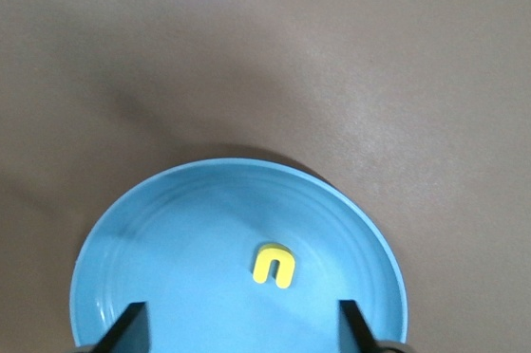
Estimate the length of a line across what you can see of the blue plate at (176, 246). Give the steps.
Real span ≈ 18.8 cm
Edges: (72, 280), (402, 280)
Span in the image = 402 − 72 = 330 px
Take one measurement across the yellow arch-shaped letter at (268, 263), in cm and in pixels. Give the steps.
Real span ≈ 2.3 cm
Edges: (255, 260), (293, 269)
Span in the image = √((293 − 255)² + (269 − 260)²) = 39 px
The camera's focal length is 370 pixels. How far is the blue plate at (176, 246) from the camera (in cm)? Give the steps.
Depth = focal length × real span / span in the image = 370 × 18.8 / 330 = 21.1 cm
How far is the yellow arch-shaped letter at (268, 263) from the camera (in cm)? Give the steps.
Depth = focal length × real span / span in the image = 370 × 2.3 / 39 = 21.8 cm
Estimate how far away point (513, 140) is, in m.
0.21
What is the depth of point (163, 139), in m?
0.22
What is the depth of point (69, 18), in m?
0.20
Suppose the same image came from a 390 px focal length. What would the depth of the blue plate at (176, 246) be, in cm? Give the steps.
Depth = focal length × real span / span in the image = 390 × 18.8 / 330 = 22.2 cm
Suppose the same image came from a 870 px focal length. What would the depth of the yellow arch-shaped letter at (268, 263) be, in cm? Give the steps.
Depth = focal length × real span / span in the image = 870 × 2.3 / 39 = 51.3 cm
